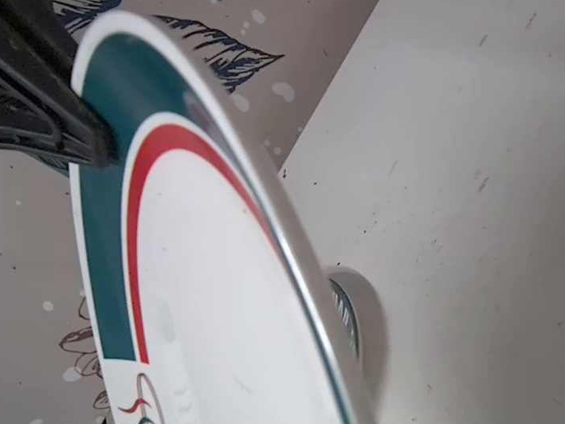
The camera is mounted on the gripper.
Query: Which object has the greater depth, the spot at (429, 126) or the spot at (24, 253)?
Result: I'd go with the spot at (24, 253).
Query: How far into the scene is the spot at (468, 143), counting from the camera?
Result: The depth is 0.351 m.
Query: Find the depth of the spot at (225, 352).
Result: The depth is 0.143 m.
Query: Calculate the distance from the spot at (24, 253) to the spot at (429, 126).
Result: About 0.434 m, straight-line.
